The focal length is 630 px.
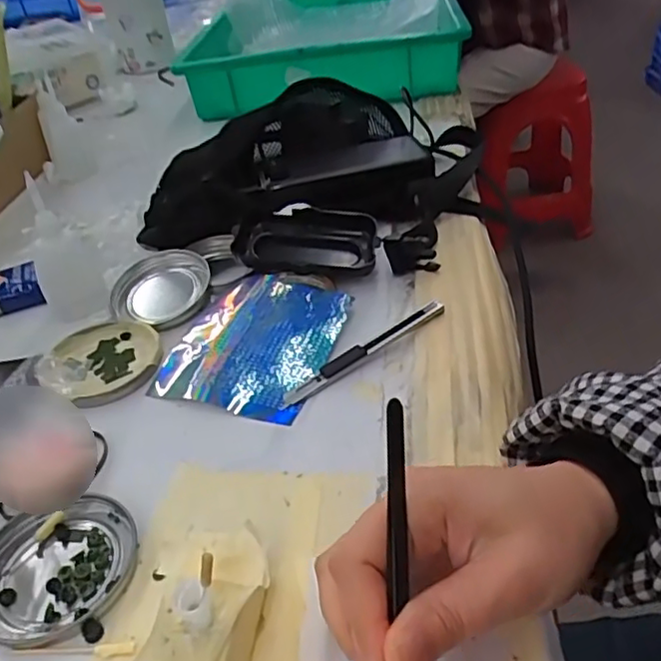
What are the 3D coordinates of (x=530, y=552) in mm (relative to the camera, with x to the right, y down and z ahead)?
(73, 81, 230)

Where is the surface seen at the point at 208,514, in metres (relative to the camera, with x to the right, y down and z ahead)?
(-0.064, 0.096, 0.329)

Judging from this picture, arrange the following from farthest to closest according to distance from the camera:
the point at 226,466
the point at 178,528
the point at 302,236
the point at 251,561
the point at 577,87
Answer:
the point at 577,87, the point at 302,236, the point at 226,466, the point at 178,528, the point at 251,561

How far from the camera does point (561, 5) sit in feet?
5.46

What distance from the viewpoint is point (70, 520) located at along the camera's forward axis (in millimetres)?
335

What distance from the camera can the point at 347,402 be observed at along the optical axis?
1.277ft

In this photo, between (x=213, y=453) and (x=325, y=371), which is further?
(x=325, y=371)

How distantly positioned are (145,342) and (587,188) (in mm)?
1787

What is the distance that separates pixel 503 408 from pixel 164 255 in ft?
0.97

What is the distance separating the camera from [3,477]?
343mm

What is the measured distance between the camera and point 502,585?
8.83 inches

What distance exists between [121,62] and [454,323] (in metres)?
0.98

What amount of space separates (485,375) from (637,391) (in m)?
0.11

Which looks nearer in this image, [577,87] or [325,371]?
[325,371]

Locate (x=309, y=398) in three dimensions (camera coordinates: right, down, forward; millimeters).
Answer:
(-13, 42, 393)

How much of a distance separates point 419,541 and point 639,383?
0.14m

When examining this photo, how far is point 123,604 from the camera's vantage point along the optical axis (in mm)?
295

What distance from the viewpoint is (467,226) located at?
546 millimetres

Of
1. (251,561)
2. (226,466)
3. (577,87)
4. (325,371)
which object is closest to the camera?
(251,561)

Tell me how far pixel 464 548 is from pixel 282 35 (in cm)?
111.4

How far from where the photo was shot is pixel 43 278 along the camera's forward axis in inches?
18.89

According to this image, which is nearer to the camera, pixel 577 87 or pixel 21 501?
pixel 21 501

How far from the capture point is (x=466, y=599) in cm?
22.1
